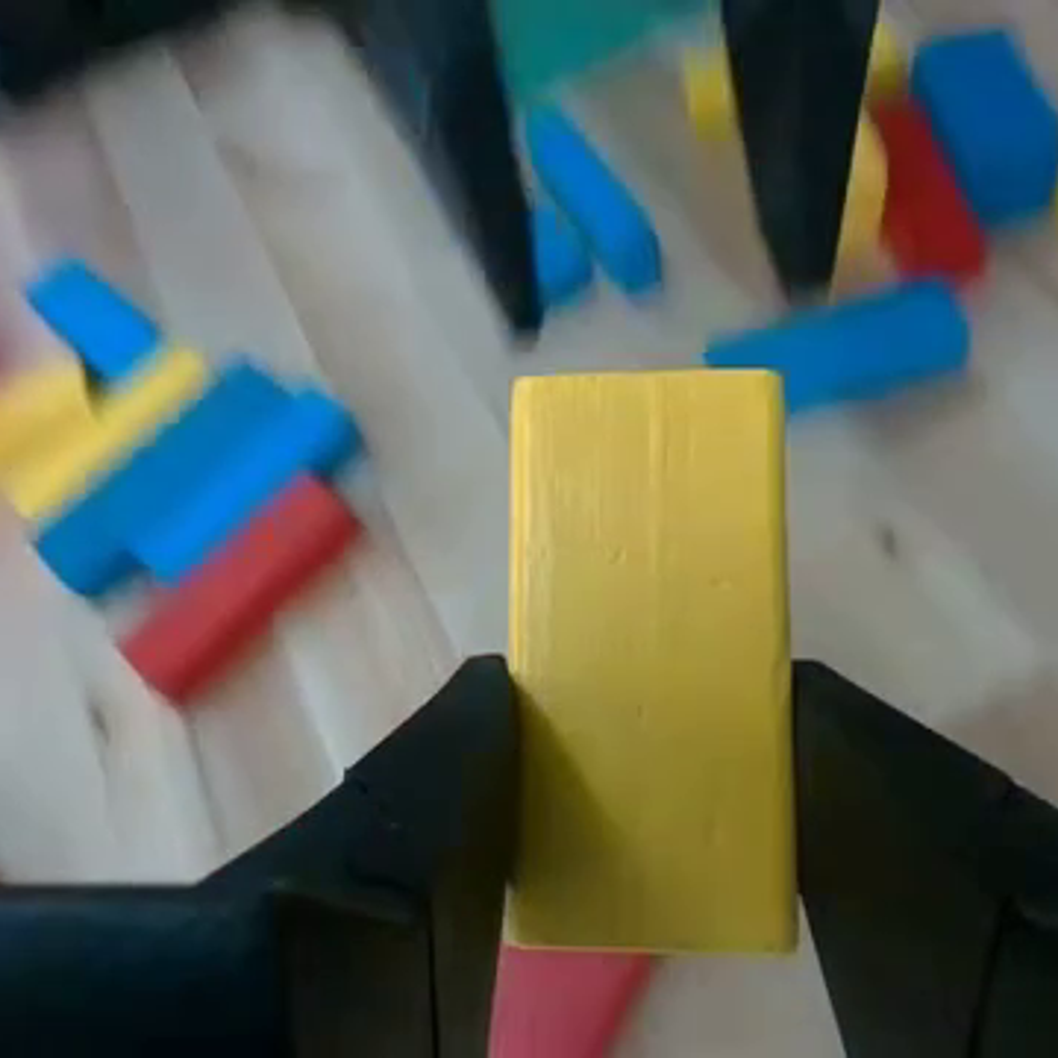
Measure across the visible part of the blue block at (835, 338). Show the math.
Physical size: about 2.9 cm
Edge pixels: (826, 306), (852, 397)
Apparent size = sqrt((852 - 826)^2 + (397 - 306)^2) = 95 px
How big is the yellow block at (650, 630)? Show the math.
Physical size: about 5.8 cm
Edge pixels: (648, 375), (654, 951)
Apparent size = sqrt((654 - 648)^2 + (951 - 375)^2) = 576 px
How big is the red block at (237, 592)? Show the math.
Physical size: about 7.3 cm
Edge pixels: (144, 677), (337, 501)
Apparent size = sqrt((337 - 144)^2 + (677 - 501)^2) = 261 px
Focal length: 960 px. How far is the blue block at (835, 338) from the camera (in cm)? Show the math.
Distance from the camera = focal length * physical size / apparent size = 960 * 2.9 / 95 = 29.3 cm
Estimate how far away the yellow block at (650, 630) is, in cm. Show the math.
Distance from the camera = focal length * physical size / apparent size = 960 * 5.8 / 576 = 9.7 cm
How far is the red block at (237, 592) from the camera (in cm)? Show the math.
Distance from the camera = focal length * physical size / apparent size = 960 * 7.3 / 261 = 26.9 cm
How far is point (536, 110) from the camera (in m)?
0.380
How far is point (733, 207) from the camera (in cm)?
33.7
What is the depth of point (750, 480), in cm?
9.9
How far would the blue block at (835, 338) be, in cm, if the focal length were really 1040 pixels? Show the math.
Distance from the camera = focal length * physical size / apparent size = 1040 * 2.9 / 95 = 31.7 cm
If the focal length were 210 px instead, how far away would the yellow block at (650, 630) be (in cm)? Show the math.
Distance from the camera = focal length * physical size / apparent size = 210 * 5.8 / 576 = 2.1 cm
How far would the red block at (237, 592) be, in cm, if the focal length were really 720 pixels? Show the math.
Distance from the camera = focal length * physical size / apparent size = 720 * 7.3 / 261 = 20.1 cm
